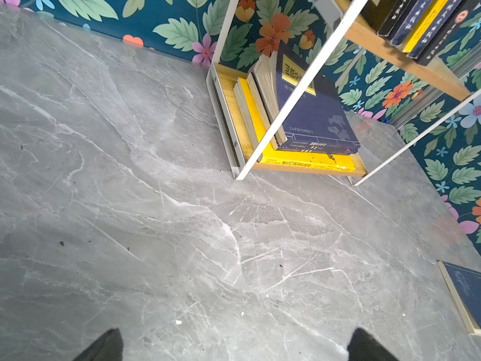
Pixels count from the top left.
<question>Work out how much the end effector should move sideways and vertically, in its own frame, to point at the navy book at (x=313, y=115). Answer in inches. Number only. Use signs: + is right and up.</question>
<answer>5.0, 1.9</answer>
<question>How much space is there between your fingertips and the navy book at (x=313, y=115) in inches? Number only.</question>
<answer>14.0</answer>
